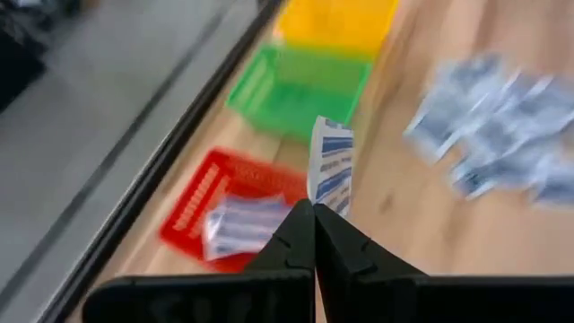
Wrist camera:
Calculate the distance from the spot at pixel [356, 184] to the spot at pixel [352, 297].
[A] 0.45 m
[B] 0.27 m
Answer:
B
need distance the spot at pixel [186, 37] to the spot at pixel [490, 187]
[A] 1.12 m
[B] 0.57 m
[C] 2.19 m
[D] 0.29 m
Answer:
C
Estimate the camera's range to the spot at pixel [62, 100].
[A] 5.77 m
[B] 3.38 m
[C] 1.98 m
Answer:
C
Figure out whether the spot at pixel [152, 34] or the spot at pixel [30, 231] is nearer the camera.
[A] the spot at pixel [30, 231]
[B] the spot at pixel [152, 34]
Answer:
A
